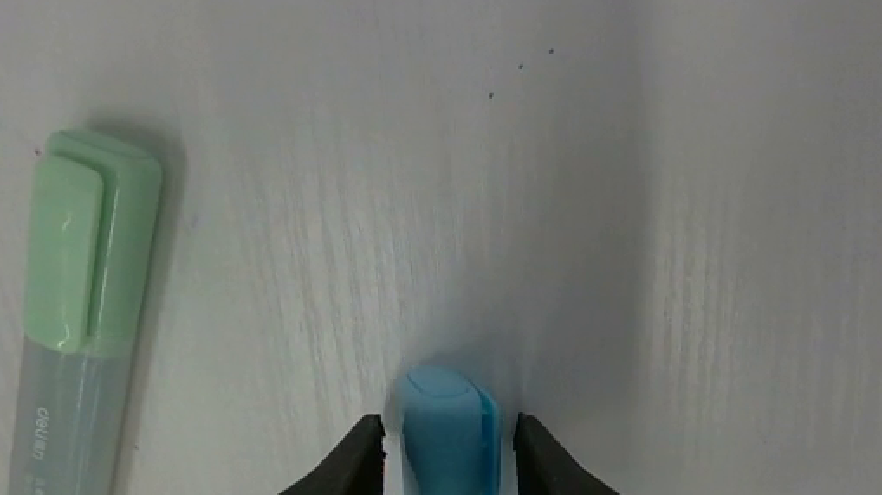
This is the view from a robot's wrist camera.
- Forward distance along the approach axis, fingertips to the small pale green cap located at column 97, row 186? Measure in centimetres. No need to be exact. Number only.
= 3
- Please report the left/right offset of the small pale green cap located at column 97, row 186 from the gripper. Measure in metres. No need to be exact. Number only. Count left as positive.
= 0.07
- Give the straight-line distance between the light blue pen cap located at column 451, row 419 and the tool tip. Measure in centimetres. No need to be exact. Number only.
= 2
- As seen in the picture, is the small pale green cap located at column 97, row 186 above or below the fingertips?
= above
